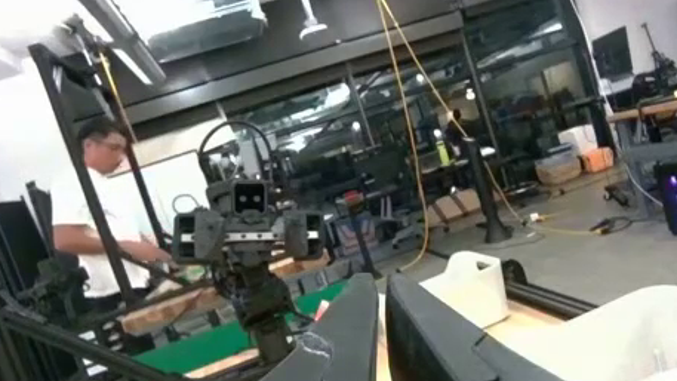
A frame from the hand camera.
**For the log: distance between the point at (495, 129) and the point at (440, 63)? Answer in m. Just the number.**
0.85

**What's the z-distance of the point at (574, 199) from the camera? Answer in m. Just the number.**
4.92

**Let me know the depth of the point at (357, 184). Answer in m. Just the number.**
4.67

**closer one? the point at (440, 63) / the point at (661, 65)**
point at (661, 65)

